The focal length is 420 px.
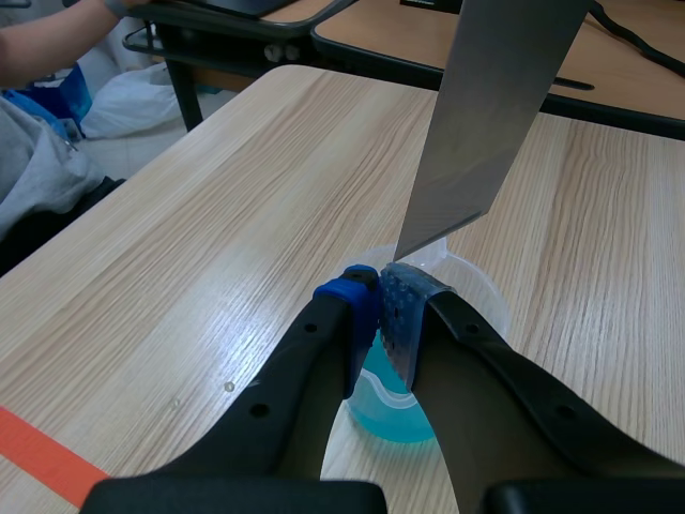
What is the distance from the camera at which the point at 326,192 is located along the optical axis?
411 mm

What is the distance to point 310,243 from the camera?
366 mm

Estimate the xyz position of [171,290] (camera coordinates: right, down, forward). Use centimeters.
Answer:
(-13.8, 2.0, 33.4)

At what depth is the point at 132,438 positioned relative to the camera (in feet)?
0.848

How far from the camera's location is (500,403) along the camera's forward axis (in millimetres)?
67

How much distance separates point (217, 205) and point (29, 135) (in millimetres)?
424

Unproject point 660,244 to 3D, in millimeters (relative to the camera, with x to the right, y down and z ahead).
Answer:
(272, -18, 359)

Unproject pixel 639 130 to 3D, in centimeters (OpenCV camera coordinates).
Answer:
(35.6, -16.4, 50.4)

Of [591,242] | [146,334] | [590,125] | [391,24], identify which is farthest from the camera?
[391,24]

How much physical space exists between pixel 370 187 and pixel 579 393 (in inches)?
9.85

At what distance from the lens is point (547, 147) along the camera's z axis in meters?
0.457

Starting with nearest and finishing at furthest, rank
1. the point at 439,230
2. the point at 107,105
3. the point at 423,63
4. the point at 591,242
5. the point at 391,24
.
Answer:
the point at 439,230 → the point at 591,242 → the point at 423,63 → the point at 391,24 → the point at 107,105

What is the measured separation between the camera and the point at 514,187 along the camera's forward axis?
16.20 inches

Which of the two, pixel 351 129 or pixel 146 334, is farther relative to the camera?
pixel 351 129

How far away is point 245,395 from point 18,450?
0.922 feet

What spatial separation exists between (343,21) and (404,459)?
27.55 inches

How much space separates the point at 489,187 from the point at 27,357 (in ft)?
1.077

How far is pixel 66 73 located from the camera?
5.608 feet

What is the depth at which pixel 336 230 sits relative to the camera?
37.7 centimetres

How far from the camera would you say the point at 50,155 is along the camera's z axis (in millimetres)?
611

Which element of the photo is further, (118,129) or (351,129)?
(118,129)

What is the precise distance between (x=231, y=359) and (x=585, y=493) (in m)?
0.277

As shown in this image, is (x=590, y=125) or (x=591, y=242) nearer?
(x=591, y=242)
